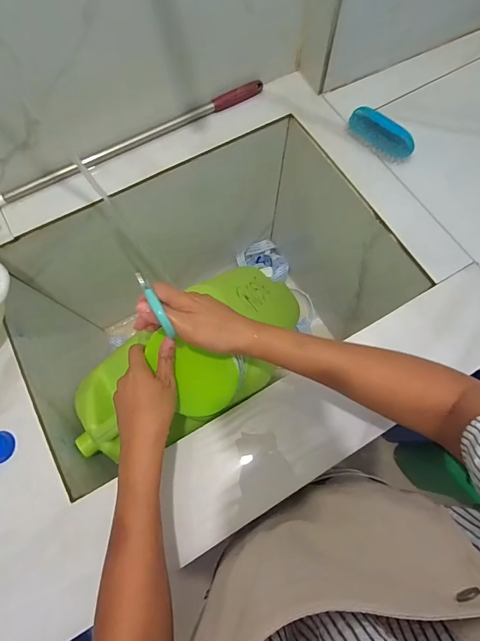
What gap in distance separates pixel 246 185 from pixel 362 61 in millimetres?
323

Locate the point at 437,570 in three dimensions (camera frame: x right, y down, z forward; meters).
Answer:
(0.117, 0.148, 0.212)

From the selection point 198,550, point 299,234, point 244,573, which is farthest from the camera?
point 299,234

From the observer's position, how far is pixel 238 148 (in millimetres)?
761

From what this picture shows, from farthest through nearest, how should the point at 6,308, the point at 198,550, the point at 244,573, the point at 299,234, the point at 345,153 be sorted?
the point at 299,234, the point at 345,153, the point at 6,308, the point at 198,550, the point at 244,573

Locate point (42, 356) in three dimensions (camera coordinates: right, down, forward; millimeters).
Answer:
(-321, 59, 580)

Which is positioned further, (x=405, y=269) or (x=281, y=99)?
(x=281, y=99)

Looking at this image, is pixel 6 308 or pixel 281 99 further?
pixel 281 99

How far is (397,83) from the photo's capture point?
74.7cm

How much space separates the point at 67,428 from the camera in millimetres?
525

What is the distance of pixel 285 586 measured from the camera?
24.5 cm

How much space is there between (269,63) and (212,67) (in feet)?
0.364

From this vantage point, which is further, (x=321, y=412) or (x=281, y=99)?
(x=281, y=99)

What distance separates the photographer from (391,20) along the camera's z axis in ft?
2.139

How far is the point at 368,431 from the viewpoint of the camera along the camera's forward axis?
470 millimetres

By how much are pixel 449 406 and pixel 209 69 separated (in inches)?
24.54

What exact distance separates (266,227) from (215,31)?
450 millimetres

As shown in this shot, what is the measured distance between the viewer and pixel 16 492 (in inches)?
17.84

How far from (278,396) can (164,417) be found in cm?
17.9

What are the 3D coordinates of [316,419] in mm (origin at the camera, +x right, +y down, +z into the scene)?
(103, 134, 482)

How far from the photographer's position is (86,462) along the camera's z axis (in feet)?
1.689

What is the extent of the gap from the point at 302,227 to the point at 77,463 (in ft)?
2.227

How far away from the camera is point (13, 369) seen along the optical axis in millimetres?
500
